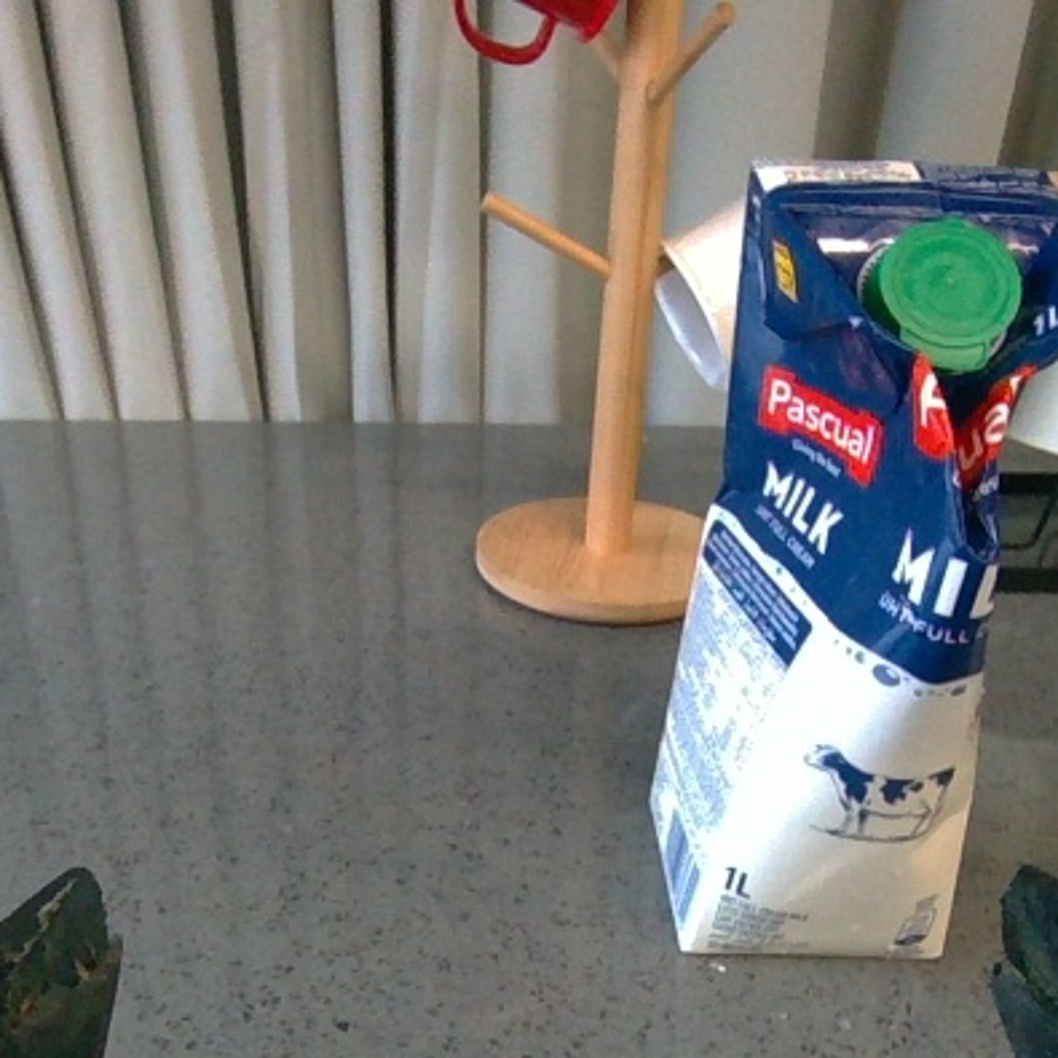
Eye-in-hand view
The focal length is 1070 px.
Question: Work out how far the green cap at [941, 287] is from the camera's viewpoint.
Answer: I'd say 22.3 centimeters.

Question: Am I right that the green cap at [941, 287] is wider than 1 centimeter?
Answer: Yes.

